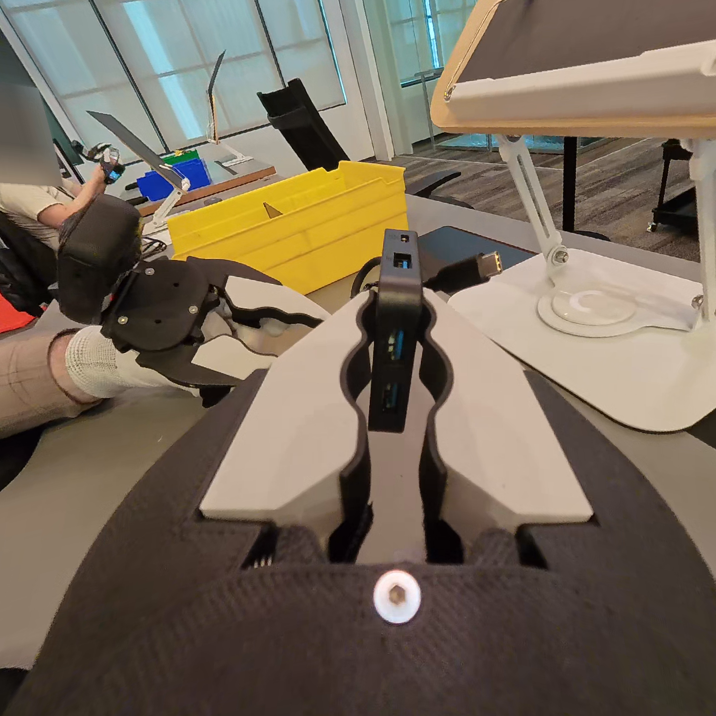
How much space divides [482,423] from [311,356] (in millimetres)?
46

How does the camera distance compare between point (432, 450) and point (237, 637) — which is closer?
point (237, 637)

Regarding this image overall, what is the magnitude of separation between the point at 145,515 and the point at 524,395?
0.08 metres

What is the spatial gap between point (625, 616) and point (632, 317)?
293 millimetres

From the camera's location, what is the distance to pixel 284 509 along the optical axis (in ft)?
0.22

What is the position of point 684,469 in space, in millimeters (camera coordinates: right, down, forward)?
(171, 57, 186)

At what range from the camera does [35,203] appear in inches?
67.54

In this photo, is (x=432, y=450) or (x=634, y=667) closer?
(x=634, y=667)

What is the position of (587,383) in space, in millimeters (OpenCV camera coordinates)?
(155, 16, 243)

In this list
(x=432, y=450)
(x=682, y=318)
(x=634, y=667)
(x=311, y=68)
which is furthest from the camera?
(x=311, y=68)

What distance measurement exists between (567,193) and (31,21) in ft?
16.39

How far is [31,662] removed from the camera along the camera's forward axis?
222 mm

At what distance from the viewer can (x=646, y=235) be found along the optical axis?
173.8cm

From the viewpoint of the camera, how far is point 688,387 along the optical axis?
0.22 m

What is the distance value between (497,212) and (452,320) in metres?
2.78

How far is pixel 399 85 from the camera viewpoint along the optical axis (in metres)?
4.57

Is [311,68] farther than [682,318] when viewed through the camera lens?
Yes

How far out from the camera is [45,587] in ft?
0.84

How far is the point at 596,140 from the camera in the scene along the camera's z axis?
3.23 metres

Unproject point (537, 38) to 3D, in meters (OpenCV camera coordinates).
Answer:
(0.119, -0.210, 0.226)

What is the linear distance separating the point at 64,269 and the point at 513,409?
23.8 cm

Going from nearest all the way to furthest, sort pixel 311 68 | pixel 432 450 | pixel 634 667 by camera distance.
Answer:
pixel 634 667 → pixel 432 450 → pixel 311 68

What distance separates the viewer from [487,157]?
3.81 metres
